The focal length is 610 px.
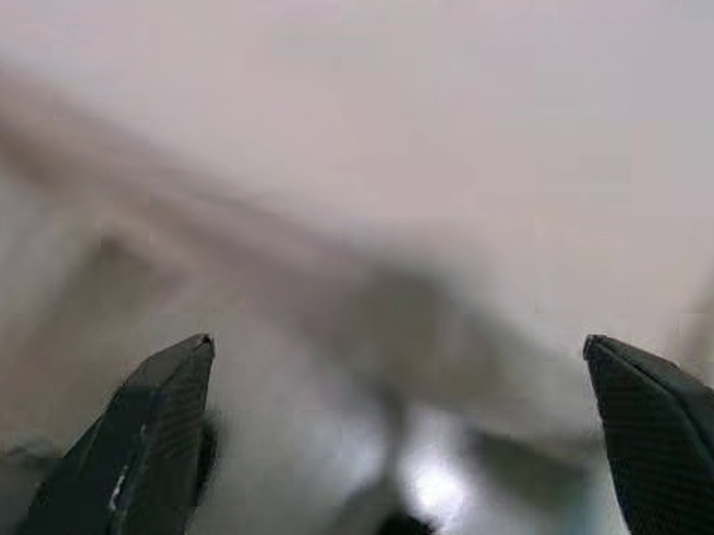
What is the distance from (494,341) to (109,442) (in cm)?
18.4

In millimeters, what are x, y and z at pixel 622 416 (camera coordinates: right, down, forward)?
(42, 24, 97)

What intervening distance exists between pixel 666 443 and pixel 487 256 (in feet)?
0.488

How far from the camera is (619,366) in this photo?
100mm

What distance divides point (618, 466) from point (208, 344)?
0.072 m

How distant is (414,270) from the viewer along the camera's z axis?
0.780ft

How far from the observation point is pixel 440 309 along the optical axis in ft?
0.795

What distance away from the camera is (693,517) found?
7.6 cm

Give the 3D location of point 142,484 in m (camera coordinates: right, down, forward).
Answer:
(-0.025, 0.026, 0.071)

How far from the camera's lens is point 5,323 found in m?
0.832

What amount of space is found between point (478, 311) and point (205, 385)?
0.147m

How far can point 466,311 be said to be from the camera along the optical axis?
23.5 centimetres

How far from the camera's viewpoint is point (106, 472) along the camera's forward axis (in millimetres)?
69

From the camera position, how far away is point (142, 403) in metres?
0.080

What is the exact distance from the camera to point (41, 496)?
0.070 m

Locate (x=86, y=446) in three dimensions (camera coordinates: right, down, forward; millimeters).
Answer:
(-34, 22, 75)
